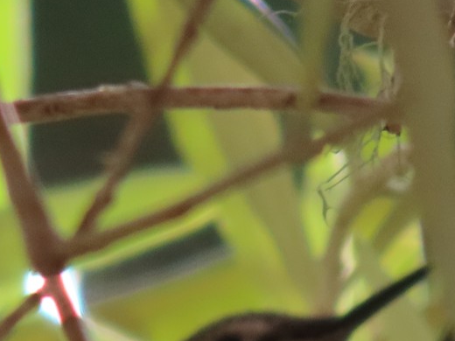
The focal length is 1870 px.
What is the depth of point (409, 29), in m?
0.145
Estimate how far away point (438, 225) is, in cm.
14.0
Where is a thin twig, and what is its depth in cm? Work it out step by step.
Pixel: (222, 184)
Opposite edges: (68, 256), (386, 105)
Size in the image = √((386 - 68)² + (256 - 105)²) = 352 px
Real size ≈ 2.9 cm
Depth = focal length · real size / size in the image = 1870 · 2.9 / 352 = 15.4 cm
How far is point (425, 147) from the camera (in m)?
0.142
